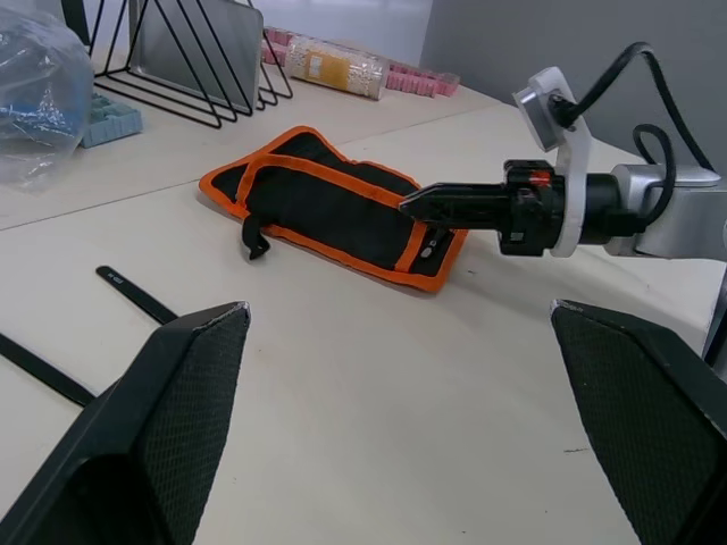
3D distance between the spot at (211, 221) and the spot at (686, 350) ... 31 centimetres
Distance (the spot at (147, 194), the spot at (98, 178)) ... 4 centimetres
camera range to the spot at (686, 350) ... 7 centimetres
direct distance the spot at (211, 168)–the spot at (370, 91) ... 32 centimetres
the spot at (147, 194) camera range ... 34 centimetres
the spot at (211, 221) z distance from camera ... 33 centimetres
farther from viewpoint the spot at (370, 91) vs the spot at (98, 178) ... the spot at (370, 91)
